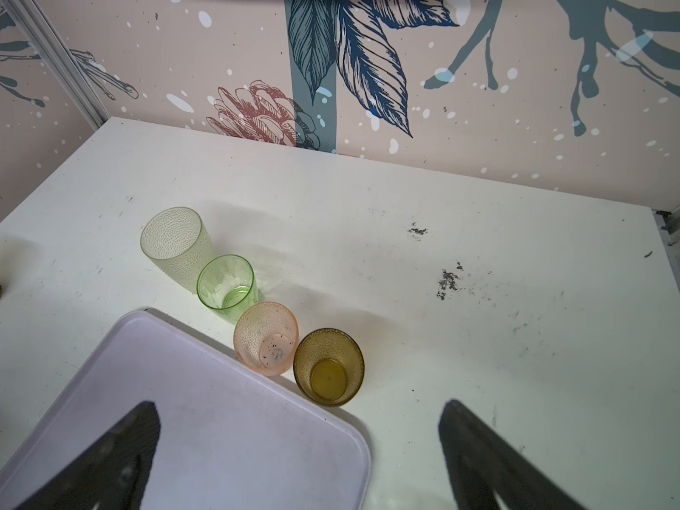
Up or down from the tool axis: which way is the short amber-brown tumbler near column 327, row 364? In the gripper frame, pointing straight at the short amber-brown tumbler near column 327, row 364 requires the gripper to move down.
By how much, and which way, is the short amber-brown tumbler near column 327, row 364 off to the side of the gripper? For the short amber-brown tumbler near column 327, row 364: 3.9 cm to the right.
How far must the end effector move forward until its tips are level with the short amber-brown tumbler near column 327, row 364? That'd be 20.6 cm.
